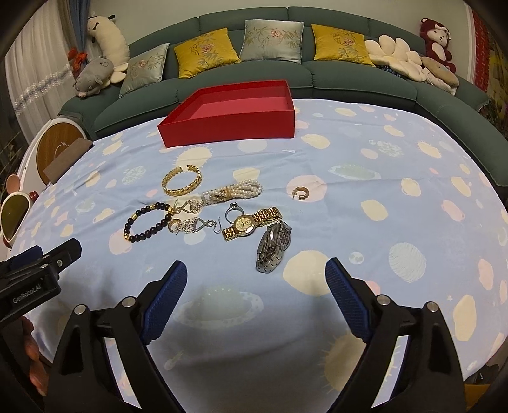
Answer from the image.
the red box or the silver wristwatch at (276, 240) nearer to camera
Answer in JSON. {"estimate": "silver wristwatch"}
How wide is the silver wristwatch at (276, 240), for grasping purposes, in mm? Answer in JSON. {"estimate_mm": 23}
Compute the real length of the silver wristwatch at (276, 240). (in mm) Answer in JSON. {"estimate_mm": 50}
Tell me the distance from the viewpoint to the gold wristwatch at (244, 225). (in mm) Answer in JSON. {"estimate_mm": 192}
